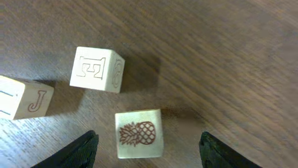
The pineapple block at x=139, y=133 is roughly 0.032 meters across.
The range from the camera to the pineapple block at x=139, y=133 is 0.099 meters.
